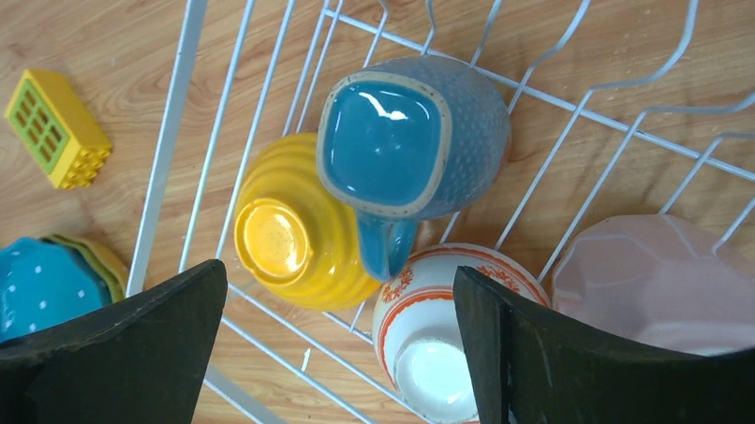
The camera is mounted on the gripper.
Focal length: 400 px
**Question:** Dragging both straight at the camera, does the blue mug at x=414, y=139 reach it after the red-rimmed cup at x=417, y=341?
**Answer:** no

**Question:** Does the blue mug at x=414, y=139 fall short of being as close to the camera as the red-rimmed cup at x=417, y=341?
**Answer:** no

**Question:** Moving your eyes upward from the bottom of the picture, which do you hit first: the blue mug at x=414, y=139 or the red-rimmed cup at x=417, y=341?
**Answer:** the red-rimmed cup

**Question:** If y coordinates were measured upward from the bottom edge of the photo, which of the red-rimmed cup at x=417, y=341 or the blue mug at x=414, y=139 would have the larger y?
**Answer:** the blue mug

